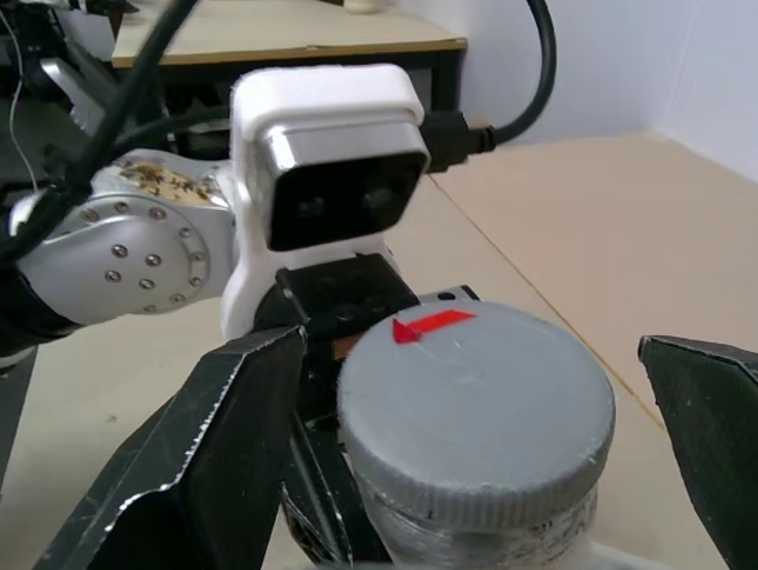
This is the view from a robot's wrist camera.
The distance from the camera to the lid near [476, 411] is 9 cm.
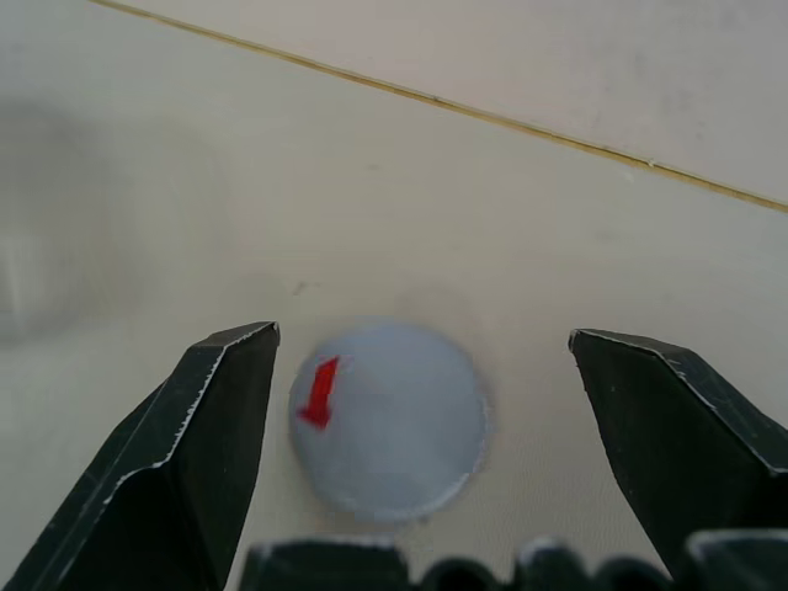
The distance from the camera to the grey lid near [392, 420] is 13 cm.
